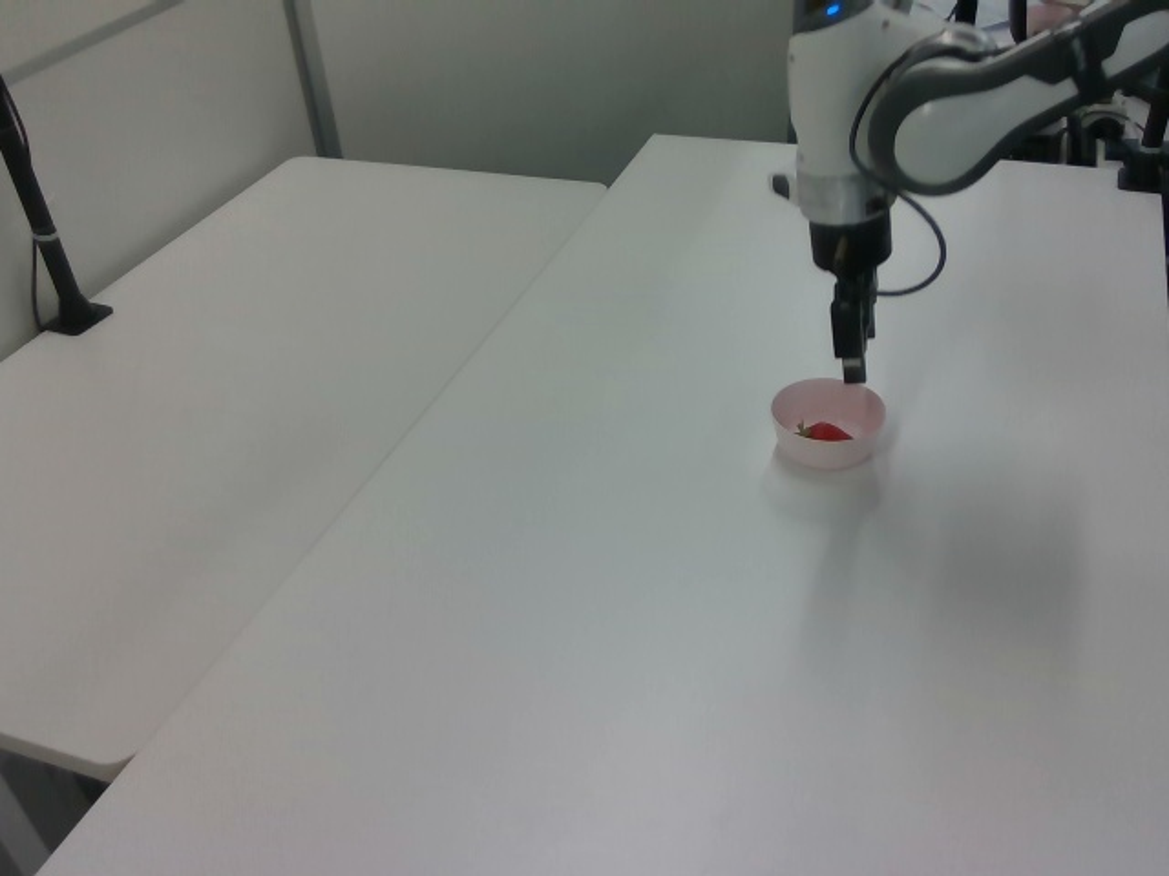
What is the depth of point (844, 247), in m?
1.027
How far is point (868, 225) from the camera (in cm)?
102.2
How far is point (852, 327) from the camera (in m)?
1.038
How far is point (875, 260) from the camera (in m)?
1.036
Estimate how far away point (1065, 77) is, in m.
0.818
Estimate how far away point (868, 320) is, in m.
1.066
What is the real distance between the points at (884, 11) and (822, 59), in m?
0.064
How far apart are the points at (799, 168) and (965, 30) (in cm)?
17.6
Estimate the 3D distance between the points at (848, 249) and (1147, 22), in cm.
30.8
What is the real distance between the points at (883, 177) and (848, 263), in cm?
8.5
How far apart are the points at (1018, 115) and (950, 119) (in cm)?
4.9
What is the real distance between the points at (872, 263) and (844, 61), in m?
0.195
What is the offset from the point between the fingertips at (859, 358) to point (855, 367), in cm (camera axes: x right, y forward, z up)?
-1.7, -5.4, -1.3
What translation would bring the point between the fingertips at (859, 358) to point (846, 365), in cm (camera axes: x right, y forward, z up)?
-2.5, -5.2, -1.1
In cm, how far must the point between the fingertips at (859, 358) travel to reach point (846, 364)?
6.0
